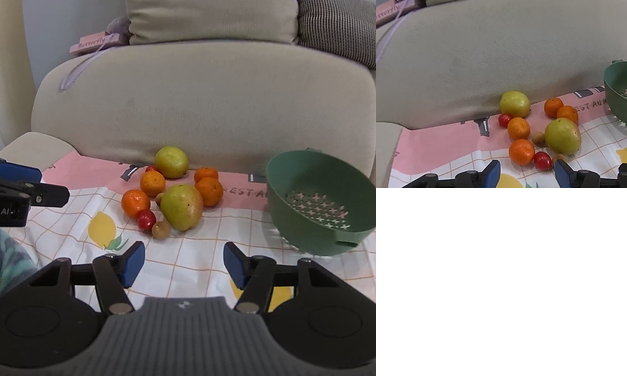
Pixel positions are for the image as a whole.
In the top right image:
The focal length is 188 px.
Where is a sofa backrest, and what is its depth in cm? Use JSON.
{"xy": [488, 51], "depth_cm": 40.5}
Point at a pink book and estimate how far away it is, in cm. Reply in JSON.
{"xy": [389, 14], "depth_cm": 35.7}
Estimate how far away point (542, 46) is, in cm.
42.6
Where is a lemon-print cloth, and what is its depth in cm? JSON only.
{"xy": [598, 155], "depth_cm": 32.6}
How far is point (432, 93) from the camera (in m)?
0.410
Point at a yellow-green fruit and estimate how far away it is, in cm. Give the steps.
Position in the image: (515, 104)
Edge pixels: (499, 103), (530, 104)
Span in pixels = sqrt((530 - 499)^2 + (104 - 103)^2) = 31 px
Physical span ≈ 7.1 cm
Distance = focal length * physical span / span in pixels = 188 * 7.1 / 31 = 43.1 cm
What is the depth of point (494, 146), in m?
0.361
